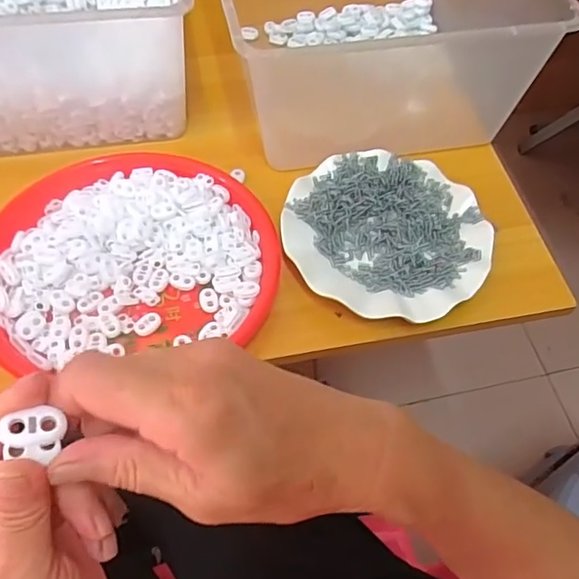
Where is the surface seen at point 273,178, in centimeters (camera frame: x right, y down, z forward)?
(-1.5, -10.6, 54.1)

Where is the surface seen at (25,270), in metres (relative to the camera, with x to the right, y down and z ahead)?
(-0.211, -0.014, 0.453)

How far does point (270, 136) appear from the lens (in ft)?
1.742

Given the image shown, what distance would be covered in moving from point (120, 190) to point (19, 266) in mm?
104

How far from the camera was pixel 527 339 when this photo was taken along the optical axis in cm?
98.2

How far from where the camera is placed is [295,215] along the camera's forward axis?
0.489m

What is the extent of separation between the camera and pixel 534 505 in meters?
0.258

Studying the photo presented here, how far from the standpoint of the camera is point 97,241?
47.0 cm

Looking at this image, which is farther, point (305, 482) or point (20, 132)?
point (20, 132)

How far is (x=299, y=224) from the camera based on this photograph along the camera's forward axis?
0.483 metres

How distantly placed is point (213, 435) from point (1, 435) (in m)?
0.077

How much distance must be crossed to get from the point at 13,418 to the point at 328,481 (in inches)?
4.74

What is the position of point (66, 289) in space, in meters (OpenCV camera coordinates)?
(-0.179, 0.001, 0.452)

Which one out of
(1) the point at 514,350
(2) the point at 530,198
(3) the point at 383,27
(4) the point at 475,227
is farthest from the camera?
(2) the point at 530,198

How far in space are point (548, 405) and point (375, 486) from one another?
0.857 metres

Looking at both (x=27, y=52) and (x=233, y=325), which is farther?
(x=27, y=52)

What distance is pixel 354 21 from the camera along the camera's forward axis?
2.135 ft

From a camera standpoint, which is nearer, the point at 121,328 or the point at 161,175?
the point at 121,328

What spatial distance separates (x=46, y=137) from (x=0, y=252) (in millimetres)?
140

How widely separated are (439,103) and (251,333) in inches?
12.89

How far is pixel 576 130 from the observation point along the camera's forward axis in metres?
1.051

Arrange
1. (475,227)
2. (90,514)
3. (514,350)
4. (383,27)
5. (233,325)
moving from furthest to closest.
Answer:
(514,350) > (383,27) > (475,227) > (233,325) > (90,514)

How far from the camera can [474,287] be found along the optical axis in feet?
1.477
